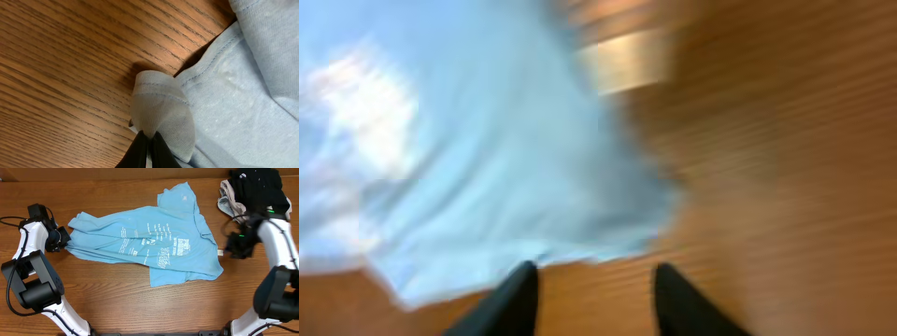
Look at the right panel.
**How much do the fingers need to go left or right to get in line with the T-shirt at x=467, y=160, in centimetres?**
9.0 centimetres to the left to line up with the T-shirt at x=467, y=160.

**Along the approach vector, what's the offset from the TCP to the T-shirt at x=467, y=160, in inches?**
About 4.8 inches.

